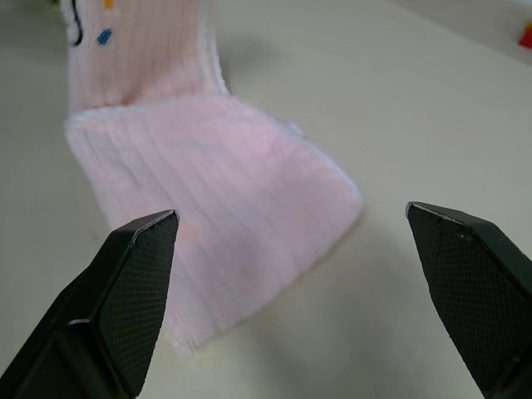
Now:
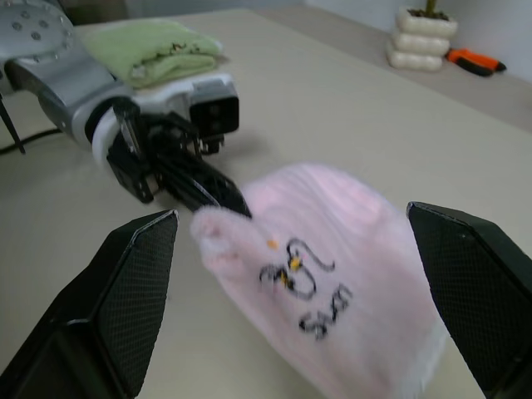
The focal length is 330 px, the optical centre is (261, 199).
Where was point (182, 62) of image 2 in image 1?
out of view
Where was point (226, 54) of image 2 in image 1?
out of view
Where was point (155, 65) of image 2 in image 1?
out of view
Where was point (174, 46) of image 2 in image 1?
out of view
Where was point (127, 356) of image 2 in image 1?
on the gripper
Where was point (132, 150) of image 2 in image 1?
moved
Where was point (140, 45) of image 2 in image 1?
out of view
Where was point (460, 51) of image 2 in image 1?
out of view
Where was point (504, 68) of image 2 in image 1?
out of view
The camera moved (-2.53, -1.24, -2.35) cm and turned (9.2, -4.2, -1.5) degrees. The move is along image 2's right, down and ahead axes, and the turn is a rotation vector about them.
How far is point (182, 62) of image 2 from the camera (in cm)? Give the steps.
Match in image 1: out of view, so can't triangulate
Depth ≈ 46.3 cm
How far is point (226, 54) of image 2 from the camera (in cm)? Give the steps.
Match in image 1: out of view, so can't triangulate
Depth ≈ 55.3 cm
